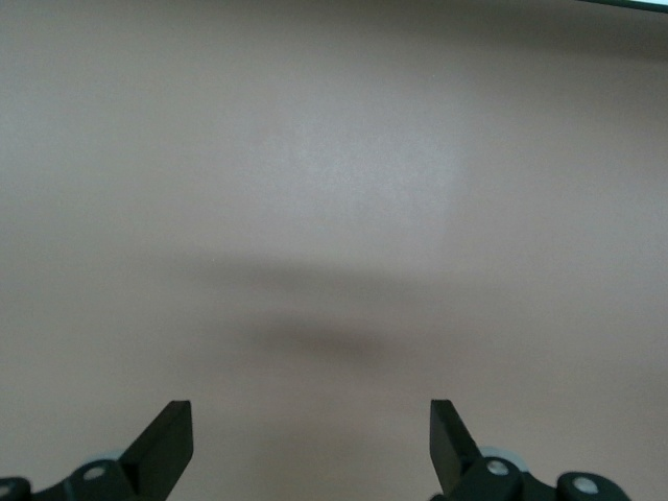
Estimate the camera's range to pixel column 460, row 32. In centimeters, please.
About 46.5 cm from the camera.

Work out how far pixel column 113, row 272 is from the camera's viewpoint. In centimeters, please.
About 49.5 cm.

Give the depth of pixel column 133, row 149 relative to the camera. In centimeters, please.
Around 47.9 cm.

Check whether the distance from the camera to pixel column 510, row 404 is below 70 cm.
yes

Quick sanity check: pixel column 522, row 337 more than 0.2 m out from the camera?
yes

